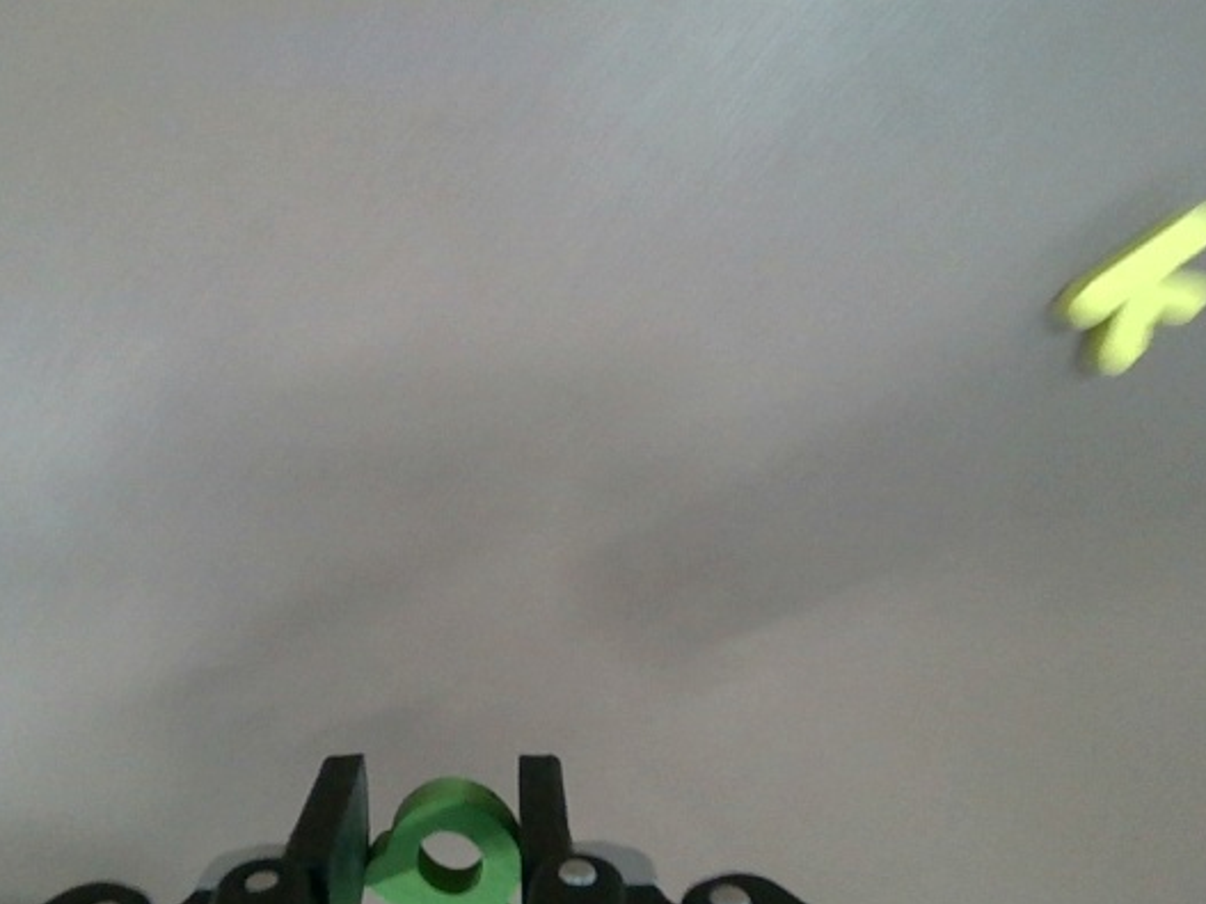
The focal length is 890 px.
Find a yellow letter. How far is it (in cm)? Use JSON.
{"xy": [1136, 291], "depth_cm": 19.7}
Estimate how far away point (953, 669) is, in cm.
22.9
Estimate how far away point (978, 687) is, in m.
0.230
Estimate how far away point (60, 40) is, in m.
0.201
